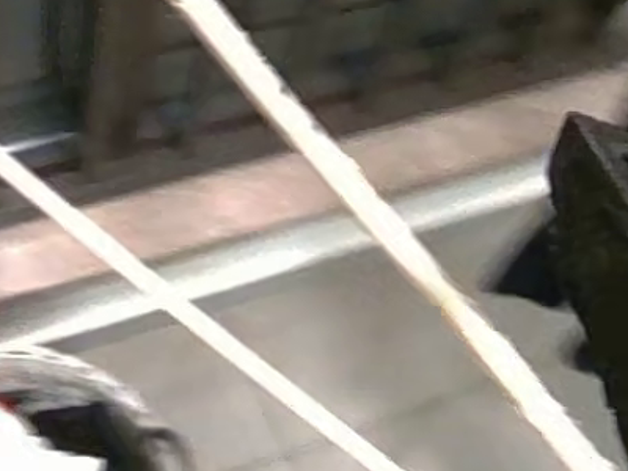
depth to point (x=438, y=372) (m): 1.61
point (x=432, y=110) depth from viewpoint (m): 1.45
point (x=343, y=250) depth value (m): 1.58
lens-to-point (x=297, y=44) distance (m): 1.21
